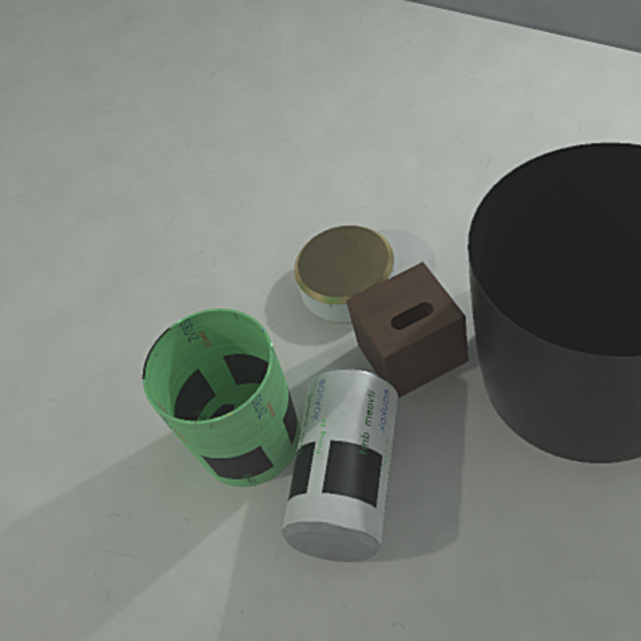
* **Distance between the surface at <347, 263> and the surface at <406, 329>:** 0.106m
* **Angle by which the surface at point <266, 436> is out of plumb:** 2 deg
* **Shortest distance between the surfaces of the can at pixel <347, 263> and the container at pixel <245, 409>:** 0.077m
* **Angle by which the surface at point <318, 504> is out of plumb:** 83 deg
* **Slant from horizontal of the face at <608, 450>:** 85 deg
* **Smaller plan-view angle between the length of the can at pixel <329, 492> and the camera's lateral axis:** 81 deg
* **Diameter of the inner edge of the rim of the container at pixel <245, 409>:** 0.087m
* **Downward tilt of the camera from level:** 53 deg
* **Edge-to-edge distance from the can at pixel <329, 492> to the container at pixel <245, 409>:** 0.009m
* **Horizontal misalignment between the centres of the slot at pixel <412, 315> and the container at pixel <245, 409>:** 0.148m
